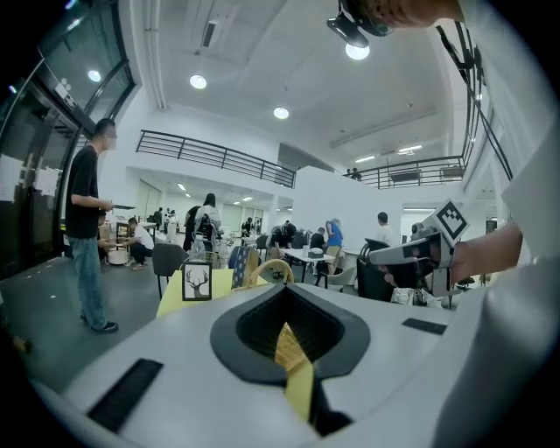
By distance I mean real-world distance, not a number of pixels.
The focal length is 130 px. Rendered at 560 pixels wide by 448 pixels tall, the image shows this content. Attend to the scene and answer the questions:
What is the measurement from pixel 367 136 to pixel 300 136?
3.195 metres

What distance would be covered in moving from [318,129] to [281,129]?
5.422ft

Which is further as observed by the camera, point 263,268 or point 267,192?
point 267,192

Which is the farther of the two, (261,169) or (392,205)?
(261,169)

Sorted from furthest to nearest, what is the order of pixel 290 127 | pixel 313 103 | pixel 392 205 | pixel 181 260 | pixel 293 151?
pixel 293 151
pixel 290 127
pixel 313 103
pixel 392 205
pixel 181 260

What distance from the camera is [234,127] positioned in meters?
4.226

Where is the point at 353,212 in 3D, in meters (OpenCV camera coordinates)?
(1.969, -0.263, 3.332)

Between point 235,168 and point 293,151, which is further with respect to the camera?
point 293,151

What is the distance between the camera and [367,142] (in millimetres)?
5267

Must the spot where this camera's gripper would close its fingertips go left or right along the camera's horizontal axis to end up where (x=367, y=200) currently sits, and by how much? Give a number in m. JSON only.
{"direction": "right", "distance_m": 2.218}

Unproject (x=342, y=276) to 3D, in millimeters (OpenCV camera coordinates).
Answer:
(779, 704, 1530)

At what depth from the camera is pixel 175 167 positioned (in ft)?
10.352

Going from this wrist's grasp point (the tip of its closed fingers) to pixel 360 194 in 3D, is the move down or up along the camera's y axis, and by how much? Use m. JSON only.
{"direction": "up", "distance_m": 0.780}

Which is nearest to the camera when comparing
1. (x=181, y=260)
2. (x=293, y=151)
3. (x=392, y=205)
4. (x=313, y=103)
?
(x=181, y=260)

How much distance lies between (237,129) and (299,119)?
2.495 meters

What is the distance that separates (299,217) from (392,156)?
248.05 inches

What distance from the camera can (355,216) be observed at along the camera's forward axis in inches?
129.19

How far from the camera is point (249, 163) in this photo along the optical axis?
4.740m

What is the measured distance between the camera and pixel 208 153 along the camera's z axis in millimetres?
3854

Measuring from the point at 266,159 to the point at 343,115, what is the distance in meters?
3.581

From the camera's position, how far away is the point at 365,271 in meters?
0.873

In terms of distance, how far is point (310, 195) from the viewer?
4.768 metres

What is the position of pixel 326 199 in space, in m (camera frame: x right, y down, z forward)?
(1.462, -0.708, 4.111)

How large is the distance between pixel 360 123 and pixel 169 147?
717.2 cm

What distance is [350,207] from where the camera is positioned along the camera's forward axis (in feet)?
11.209

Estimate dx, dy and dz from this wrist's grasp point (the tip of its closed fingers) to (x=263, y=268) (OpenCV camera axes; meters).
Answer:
(-0.053, 0.065, 0.215)

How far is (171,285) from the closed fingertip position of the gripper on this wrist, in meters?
0.900
